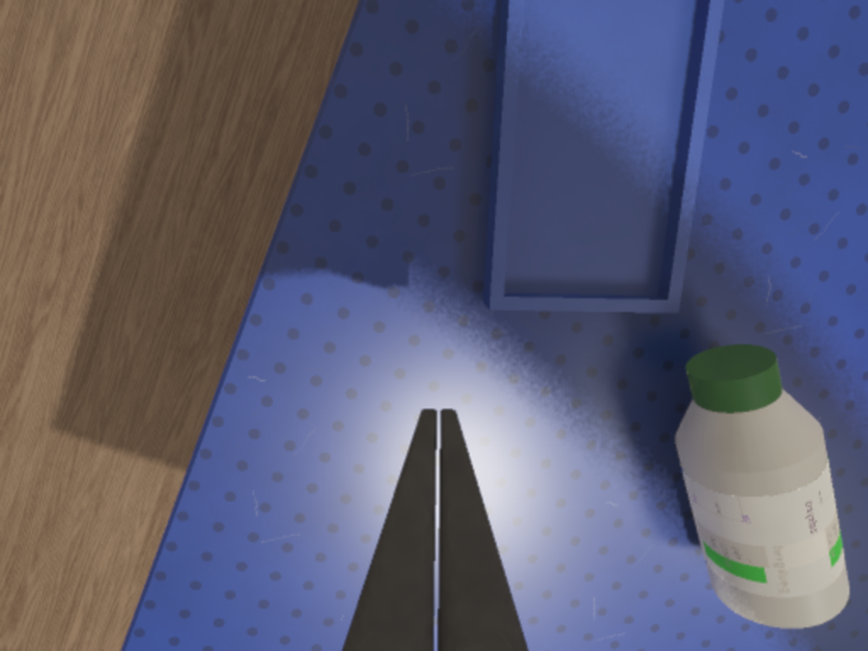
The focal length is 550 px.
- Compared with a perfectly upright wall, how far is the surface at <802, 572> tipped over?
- 82 degrees
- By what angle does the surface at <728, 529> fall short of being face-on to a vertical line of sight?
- 59 degrees
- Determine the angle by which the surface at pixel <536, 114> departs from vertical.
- 90 degrees
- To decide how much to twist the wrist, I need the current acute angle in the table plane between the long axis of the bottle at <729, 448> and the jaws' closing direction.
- 70 degrees
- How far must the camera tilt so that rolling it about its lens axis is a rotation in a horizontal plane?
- 15 degrees
